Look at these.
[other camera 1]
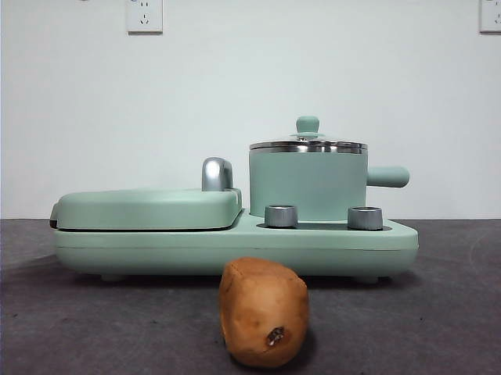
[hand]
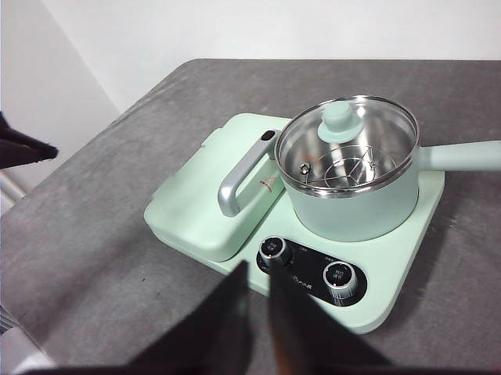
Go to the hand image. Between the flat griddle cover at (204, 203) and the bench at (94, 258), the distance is 26 cm.
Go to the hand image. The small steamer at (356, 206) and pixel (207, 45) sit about 81 cm from each other.
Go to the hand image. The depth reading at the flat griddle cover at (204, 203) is 48 cm.
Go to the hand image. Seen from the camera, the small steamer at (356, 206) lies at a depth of 36 cm.
